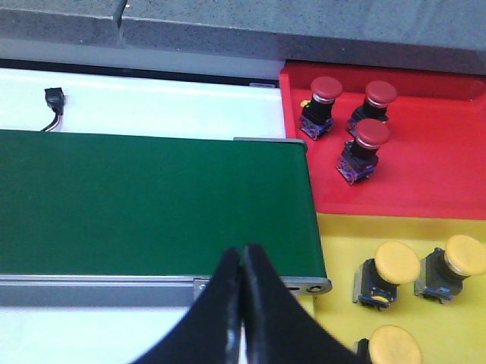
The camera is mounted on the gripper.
I'm curious how wide the yellow button seen at <397, 262> is. 1.4 in
depth check: the yellow tray seen at <449, 330> vs the red tray seen at <429, 174>, which is farther the red tray
Based on this photo, what's the distance between the yellow tray seen at <449, 330> and the red tray seen at <429, 174>? 7.5 in
